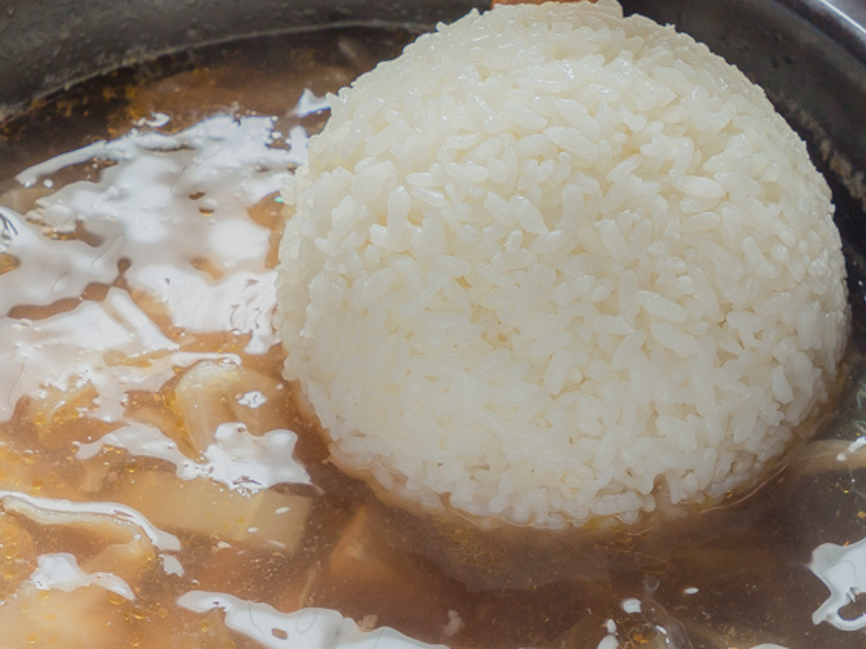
### What is the direct line distance between point (149, 63) and the white rice ball at (559, 271), in inches?
4.4 inches

### Is it the case that the white rice ball lies farther from the camera than point (149, 63)? Reply YES or NO.
NO

### the depth at point (146, 449), in inches?
13.1 inches

### What's the depth of point (682, 305) in this frame, in inches?
12.5 inches

